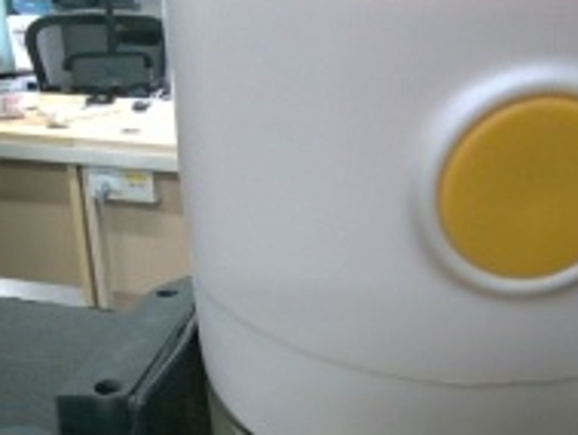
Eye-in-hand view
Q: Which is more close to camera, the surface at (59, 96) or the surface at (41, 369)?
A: surface at (41, 369)
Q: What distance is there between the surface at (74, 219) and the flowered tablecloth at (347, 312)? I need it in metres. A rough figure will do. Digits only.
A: No flowered tablecloth visible.
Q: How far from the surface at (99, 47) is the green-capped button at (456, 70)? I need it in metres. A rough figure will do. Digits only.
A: Not in frame.
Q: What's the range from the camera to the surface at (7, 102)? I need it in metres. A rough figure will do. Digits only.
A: 1.8
